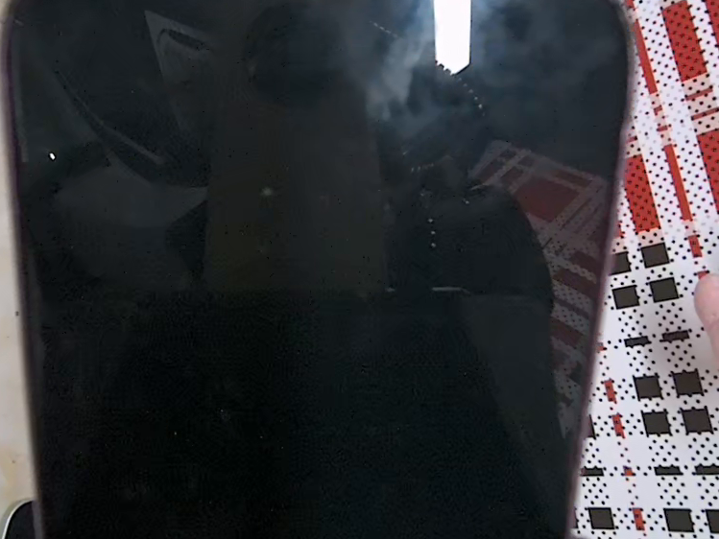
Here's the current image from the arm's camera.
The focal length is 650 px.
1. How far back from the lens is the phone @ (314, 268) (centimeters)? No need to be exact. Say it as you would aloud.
Eight centimetres.
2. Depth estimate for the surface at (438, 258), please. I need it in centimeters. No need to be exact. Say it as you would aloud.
Eight centimetres.
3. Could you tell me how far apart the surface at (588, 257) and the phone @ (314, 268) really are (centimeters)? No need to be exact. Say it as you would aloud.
Three centimetres.
